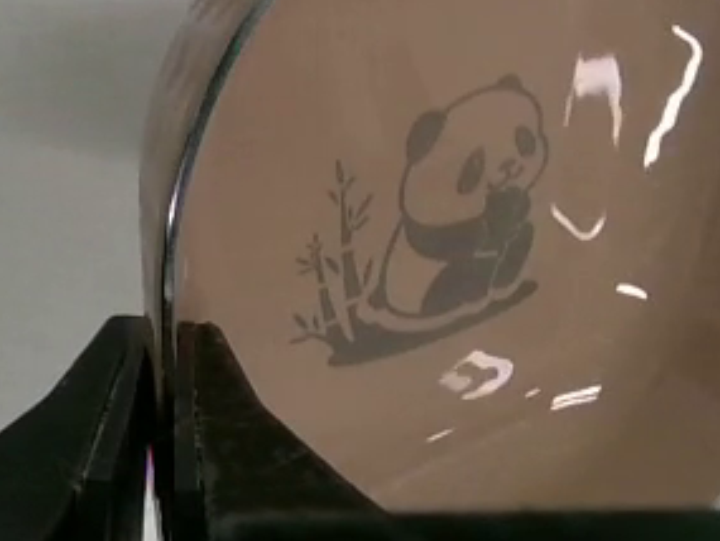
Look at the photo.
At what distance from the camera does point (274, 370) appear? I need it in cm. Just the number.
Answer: 16.5
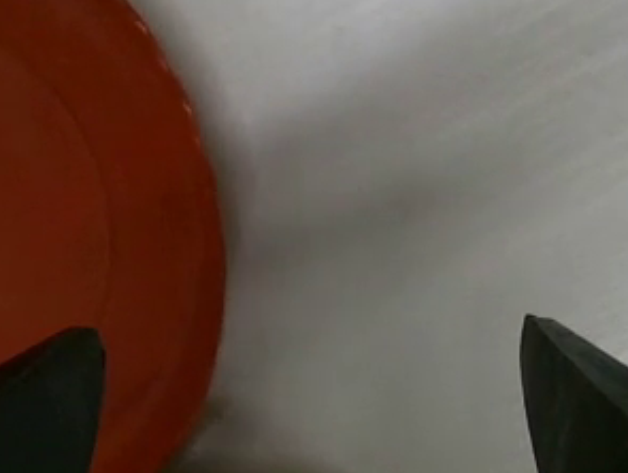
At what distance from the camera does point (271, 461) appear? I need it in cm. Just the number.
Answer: 22.2
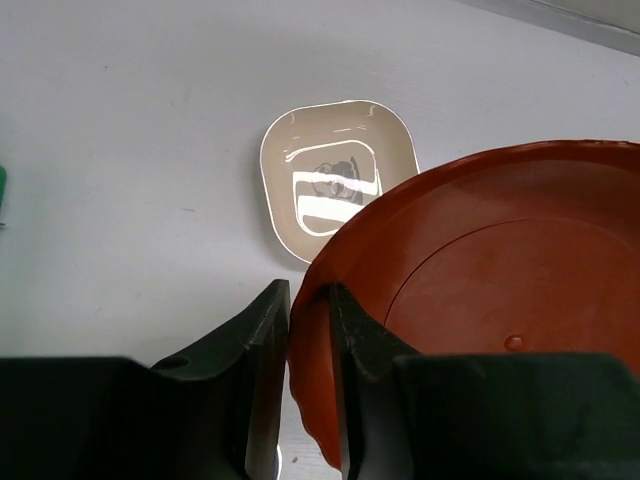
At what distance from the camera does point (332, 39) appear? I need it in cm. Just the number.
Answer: 38.9
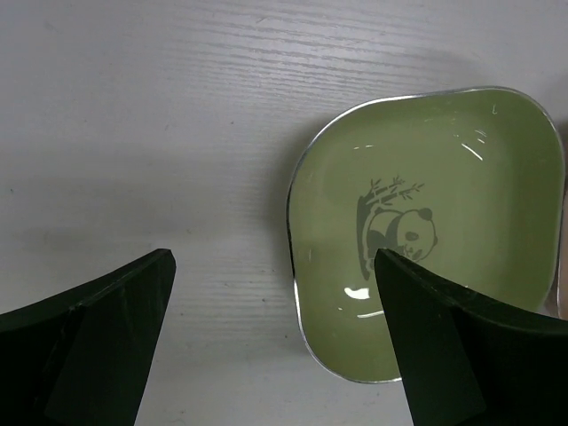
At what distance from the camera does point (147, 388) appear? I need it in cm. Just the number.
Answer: 19.3
